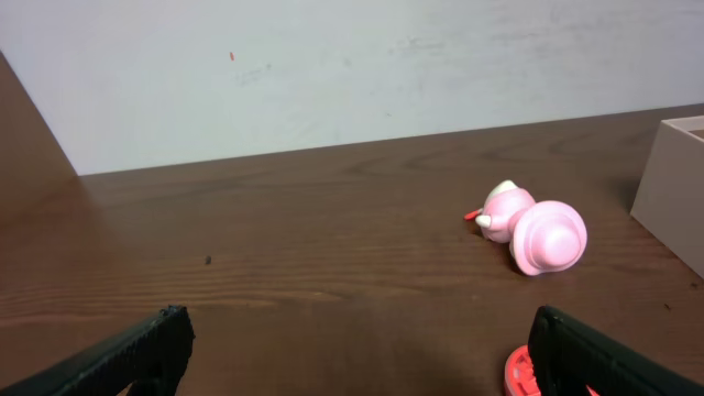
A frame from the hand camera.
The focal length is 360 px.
> What lateral direction should the gripper take to approach the box seen at (668, 205)?
right
> Going by the photo, to move the pink toy seen at (543, 230) to where the box seen at (668, 205) is, would you go right or left?
right
> Would advancing the gripper 400 mm along its pointing direction carry the fingertips beyond the point level with the box seen at (668, 205)?
yes
